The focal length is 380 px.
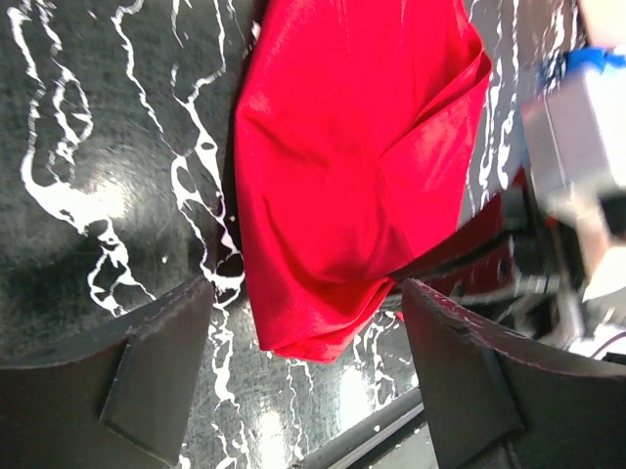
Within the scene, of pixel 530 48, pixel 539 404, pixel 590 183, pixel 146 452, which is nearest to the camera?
pixel 539 404

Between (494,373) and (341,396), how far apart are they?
207 millimetres

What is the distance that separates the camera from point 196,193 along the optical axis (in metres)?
0.182

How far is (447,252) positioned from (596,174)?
0.331 ft

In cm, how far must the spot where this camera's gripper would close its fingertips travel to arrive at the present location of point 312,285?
5.2

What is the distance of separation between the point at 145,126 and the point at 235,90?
0.049 meters

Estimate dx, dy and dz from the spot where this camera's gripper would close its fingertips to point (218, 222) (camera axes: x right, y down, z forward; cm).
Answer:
(-4.6, -2.7, 4.2)

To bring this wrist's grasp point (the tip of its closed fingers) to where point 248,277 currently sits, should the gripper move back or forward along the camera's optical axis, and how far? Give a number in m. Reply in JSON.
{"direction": "forward", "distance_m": 0.035}

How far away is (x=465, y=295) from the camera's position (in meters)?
0.189

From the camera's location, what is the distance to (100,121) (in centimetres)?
15.2

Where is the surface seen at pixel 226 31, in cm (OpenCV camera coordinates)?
(-4.2, -10.0, 18.2)

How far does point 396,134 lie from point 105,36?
18.7cm

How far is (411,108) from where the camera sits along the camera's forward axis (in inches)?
10.94

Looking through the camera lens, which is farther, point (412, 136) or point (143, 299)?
point (412, 136)

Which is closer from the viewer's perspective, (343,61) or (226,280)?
(226,280)

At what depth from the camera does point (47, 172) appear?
0.143m

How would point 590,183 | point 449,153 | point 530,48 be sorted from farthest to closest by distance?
point 530,48 > point 449,153 > point 590,183

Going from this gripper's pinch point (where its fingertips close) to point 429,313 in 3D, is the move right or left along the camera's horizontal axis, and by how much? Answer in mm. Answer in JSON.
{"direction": "right", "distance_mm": 38}

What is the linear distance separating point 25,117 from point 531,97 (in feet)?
1.527

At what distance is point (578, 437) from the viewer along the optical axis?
0.191 feet

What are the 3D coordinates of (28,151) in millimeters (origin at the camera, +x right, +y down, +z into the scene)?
(-105, -32, 138)

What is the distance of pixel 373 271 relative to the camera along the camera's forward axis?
0.258 metres

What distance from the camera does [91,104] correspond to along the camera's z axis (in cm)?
14.9

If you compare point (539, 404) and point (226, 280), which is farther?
point (226, 280)

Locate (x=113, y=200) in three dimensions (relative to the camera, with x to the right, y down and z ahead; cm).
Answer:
(-8.4, -1.6, 15.9)

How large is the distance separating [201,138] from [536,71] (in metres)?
0.413

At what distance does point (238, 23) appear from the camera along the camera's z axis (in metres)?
0.186
